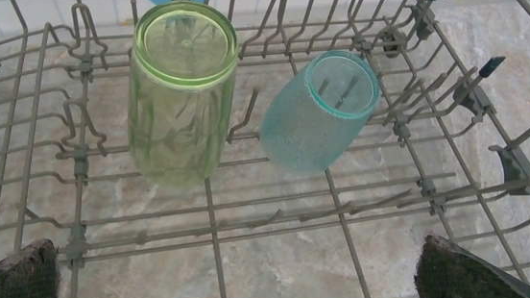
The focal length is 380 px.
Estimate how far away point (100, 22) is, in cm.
49.9
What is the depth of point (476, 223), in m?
0.360
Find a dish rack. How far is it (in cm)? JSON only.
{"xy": [29, 152], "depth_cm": 28.7}
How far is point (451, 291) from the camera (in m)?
0.081
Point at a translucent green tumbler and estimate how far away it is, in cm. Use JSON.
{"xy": [184, 53], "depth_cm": 21.7}
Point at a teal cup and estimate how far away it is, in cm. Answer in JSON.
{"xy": [319, 112], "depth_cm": 25.8}
